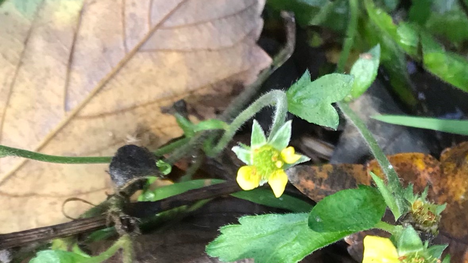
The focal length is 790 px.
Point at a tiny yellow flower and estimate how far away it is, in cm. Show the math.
Pixel: (267, 167)
Opposite edges: (237, 177), (305, 156)
Apparent span = √((305 - 237)² + (177 - 156)²) = 71 px
Actual span ≈ 1.3 cm
Depth = focal length · actual span / apparent span = 790 · 1.3 / 71 = 14.5 cm
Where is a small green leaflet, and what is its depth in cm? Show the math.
Pixel: (270, 240)
Opposite edges: (207, 245), (353, 232)
Apparent span = √((353 - 207)² + (245 - 232)²) = 147 px
Actual span ≈ 2.6 cm
Depth = focal length · actual span / apparent span = 790 · 2.6 / 147 = 14.0 cm
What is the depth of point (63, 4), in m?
0.156
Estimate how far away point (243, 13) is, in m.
0.162
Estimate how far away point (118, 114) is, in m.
0.160
